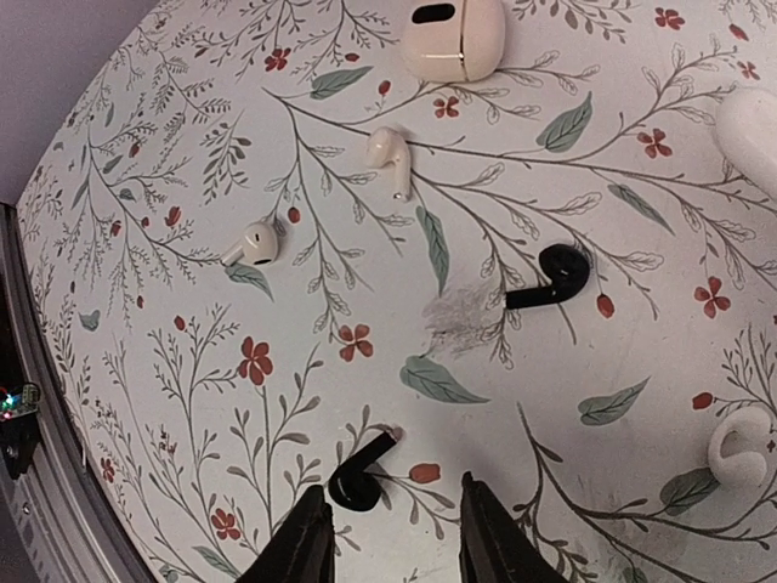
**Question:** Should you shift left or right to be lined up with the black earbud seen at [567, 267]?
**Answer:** right

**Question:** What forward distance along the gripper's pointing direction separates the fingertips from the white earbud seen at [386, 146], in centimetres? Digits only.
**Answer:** 10

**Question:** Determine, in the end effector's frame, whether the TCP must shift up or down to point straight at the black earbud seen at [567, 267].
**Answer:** up

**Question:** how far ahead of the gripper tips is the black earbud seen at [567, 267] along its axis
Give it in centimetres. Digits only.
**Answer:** 5

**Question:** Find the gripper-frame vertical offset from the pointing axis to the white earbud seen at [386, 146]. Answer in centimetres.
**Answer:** up: 7

